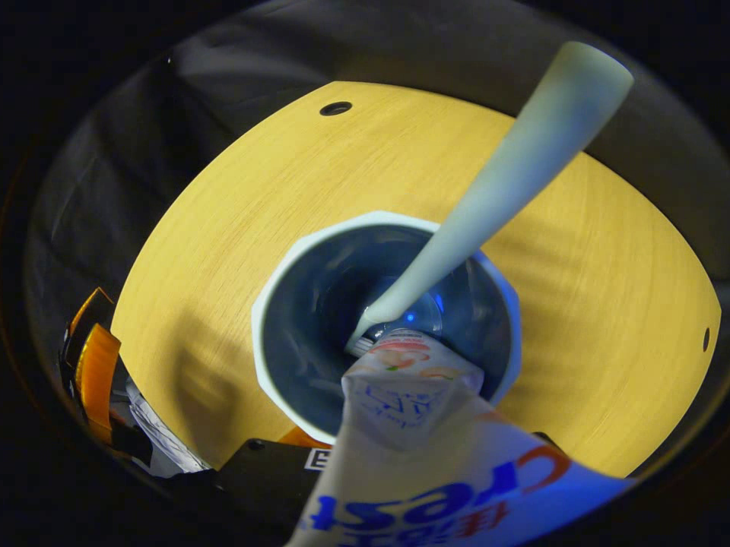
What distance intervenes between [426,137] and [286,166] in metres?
0.178

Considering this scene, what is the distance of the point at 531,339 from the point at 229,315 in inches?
11.53

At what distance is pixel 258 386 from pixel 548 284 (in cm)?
29.2

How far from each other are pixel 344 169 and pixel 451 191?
0.390ft

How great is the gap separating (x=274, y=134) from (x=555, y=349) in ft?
1.559

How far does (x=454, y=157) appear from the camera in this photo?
228mm

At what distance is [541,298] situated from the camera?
0.170 metres

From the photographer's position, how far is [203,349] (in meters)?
0.221

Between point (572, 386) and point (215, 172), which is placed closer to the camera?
point (572, 386)

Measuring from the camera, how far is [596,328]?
147 mm

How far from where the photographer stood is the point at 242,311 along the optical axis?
0.737ft

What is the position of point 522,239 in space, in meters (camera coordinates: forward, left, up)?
(0.189, -0.144, 0.037)

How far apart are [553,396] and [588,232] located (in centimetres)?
19.6

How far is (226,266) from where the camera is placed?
0.246 m

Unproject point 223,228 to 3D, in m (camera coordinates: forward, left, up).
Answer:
(0.263, 0.179, 0.064)

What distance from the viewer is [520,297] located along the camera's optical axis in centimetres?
17.5

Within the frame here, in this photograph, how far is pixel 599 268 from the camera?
0.162 metres

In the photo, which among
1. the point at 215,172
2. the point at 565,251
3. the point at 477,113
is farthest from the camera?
the point at 215,172

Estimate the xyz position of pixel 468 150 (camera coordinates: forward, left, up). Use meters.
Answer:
(0.229, -0.114, 0.163)

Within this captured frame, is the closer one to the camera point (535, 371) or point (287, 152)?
point (535, 371)

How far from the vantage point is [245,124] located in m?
0.377

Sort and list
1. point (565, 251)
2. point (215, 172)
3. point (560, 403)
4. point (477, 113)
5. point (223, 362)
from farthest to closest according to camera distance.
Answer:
1. point (215, 172)
2. point (477, 113)
3. point (223, 362)
4. point (565, 251)
5. point (560, 403)

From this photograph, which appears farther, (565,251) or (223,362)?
(223,362)
